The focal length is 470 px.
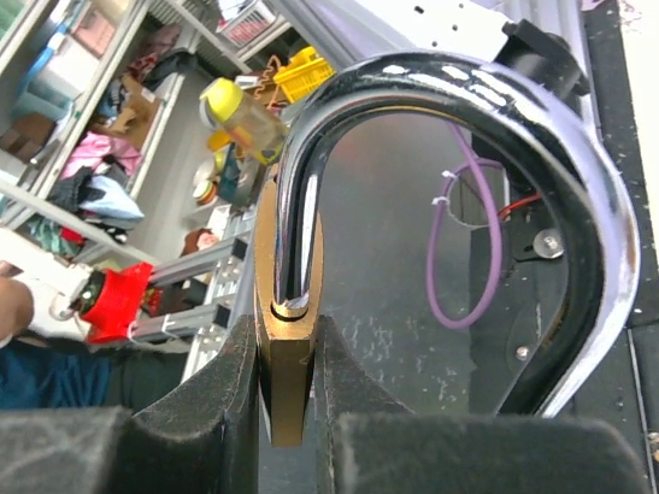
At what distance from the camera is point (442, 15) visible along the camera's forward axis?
0.362m

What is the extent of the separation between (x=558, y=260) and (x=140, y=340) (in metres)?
0.685

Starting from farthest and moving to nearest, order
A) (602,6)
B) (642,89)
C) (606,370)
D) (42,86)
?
(42,86) → (602,6) → (642,89) → (606,370)

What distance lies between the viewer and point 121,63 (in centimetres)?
216.3

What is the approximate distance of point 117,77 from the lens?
205.0 cm

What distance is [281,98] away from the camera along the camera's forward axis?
2.028m

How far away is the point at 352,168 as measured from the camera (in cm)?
67.6

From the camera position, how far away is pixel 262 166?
2.747 feet

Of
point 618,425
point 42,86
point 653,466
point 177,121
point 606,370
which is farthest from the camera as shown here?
point 177,121

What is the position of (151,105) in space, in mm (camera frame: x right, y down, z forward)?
(-807, -639, 2121)

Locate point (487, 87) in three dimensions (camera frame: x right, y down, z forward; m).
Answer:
(0.025, -0.025, 0.077)

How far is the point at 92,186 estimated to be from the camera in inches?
68.58

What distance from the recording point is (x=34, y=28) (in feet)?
6.099

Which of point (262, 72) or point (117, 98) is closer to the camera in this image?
point (117, 98)

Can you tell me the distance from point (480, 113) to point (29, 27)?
87.72 inches

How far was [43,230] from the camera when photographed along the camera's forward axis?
70.05 inches

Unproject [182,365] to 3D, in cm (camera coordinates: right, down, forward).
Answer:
(-27.1, 21.9, 85.5)

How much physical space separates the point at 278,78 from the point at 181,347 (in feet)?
4.143

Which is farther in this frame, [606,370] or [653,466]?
[606,370]

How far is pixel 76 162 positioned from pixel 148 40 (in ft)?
3.488

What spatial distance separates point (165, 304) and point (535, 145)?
853mm

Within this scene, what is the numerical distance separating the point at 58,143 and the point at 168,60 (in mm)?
808

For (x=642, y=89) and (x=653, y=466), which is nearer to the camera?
(x=653, y=466)
